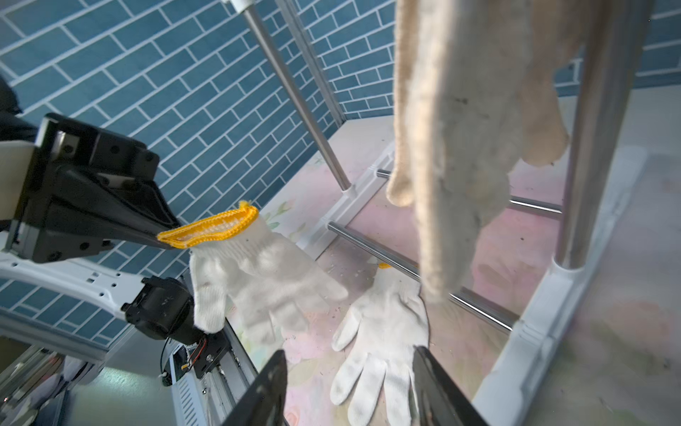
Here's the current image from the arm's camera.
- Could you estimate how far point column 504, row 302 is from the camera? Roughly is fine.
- 0.29 metres
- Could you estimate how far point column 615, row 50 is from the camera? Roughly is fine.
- 0.12 metres
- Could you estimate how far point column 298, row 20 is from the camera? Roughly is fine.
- 0.77 metres
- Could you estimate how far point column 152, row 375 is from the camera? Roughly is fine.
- 0.50 metres
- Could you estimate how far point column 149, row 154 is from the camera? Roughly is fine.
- 0.19 metres
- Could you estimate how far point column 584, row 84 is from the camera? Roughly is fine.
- 0.14 metres
